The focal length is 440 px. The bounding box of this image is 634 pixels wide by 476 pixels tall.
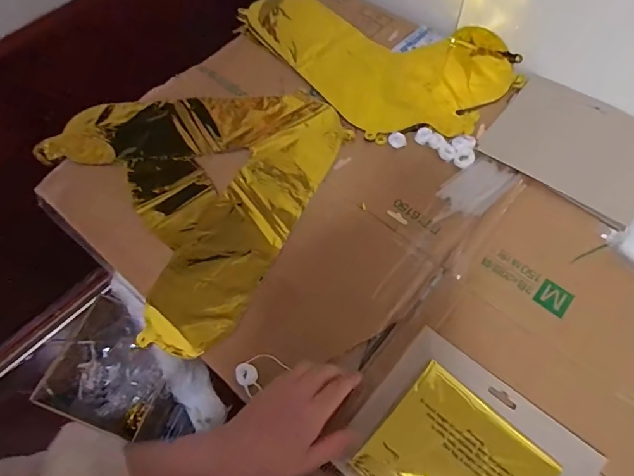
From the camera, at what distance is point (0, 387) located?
1.33 meters

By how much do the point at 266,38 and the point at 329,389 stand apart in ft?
1.84

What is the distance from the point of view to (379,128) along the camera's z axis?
589 mm

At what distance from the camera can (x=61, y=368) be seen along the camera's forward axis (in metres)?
0.96

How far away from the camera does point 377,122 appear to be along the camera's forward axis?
593 mm

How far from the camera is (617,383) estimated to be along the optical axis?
1.384 feet

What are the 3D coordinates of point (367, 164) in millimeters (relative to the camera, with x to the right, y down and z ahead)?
(66, -95, 567)

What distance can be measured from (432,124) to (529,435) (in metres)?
0.39

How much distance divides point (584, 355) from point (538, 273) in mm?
93

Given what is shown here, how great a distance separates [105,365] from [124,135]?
637 millimetres

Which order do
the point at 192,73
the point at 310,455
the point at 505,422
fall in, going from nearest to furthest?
the point at 310,455
the point at 505,422
the point at 192,73

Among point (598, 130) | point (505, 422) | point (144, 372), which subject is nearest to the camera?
point (505, 422)

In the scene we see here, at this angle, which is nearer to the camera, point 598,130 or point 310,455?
point 310,455

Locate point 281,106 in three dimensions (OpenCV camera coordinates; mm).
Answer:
(-51, -187, 622)

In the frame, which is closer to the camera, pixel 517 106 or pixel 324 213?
pixel 324 213

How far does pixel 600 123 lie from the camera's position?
59.5 centimetres

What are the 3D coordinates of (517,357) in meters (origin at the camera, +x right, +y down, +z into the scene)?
(0.205, 0.122, 0.447)

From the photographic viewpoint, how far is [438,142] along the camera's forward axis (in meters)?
0.57

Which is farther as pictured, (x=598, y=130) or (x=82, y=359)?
(x=82, y=359)

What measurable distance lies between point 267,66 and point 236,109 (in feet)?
0.34

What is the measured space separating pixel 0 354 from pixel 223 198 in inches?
46.24

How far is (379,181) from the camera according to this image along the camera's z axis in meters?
0.55

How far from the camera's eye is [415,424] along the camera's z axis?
41.9cm
